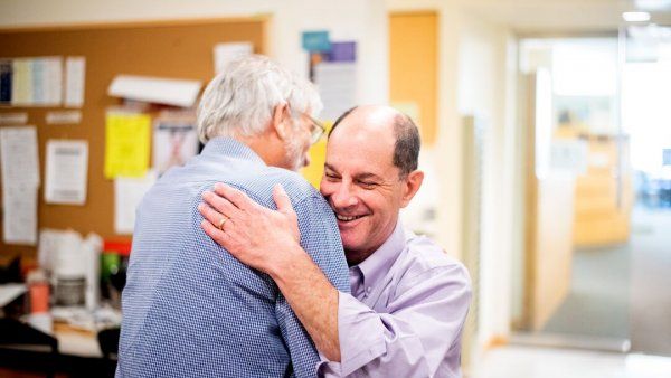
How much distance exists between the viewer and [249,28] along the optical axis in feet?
9.69

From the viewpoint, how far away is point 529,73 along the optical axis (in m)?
5.61

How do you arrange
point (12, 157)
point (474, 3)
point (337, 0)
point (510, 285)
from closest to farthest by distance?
point (337, 0) < point (12, 157) < point (474, 3) < point (510, 285)

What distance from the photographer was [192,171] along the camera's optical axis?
57.4 inches

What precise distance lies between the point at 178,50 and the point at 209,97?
1.62m

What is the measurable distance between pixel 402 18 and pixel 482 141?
1008 mm

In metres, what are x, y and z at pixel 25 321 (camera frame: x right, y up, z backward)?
(-1.22, -0.52, -2.82)

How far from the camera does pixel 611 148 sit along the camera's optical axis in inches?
225

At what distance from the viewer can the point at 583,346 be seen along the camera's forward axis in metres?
5.45

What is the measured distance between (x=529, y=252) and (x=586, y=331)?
2.53 feet

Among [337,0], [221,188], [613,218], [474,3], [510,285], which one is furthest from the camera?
[613,218]

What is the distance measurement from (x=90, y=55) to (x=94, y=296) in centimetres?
107

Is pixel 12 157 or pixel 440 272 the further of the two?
pixel 12 157

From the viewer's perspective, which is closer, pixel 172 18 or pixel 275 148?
pixel 275 148

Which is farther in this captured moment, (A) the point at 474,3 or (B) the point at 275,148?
(A) the point at 474,3

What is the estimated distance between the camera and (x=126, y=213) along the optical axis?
3.15 m

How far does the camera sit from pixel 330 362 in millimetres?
1287

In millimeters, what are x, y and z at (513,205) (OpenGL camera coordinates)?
(1412, -128, -5660)

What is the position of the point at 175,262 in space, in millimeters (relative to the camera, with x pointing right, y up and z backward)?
(-296, -135, -1319)

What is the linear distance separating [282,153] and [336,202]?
8.1 inches

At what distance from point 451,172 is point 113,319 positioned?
8.44 feet

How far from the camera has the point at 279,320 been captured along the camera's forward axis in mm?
1313

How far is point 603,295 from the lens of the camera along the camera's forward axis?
249 inches
